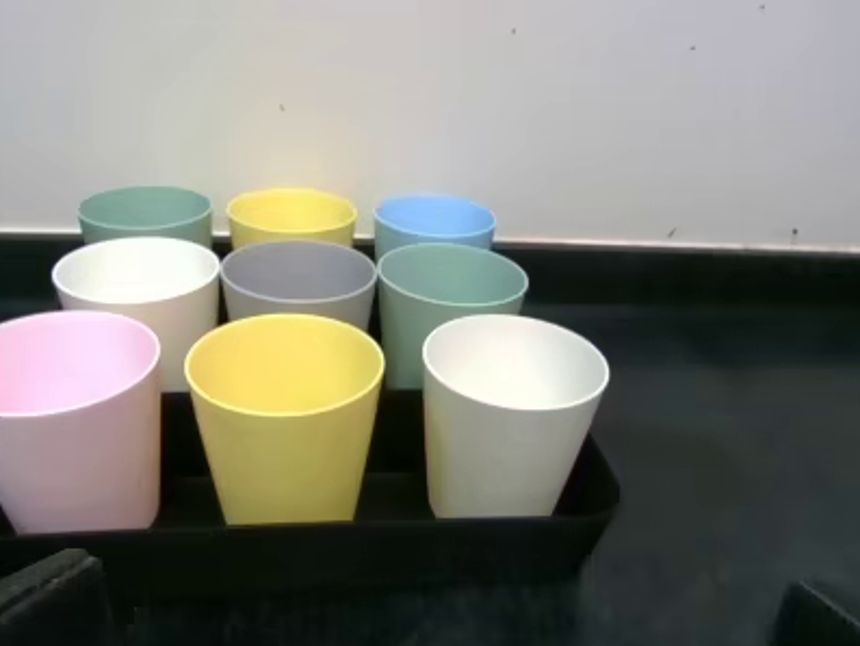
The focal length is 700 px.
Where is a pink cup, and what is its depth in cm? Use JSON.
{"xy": [50, 380], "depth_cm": 28.9}
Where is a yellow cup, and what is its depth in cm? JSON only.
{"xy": [284, 369], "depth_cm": 30.0}
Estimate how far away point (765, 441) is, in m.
0.403
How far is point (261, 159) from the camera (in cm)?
45.9
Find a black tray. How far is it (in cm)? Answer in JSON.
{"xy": [198, 556], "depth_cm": 26.4}
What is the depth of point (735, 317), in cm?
54.3
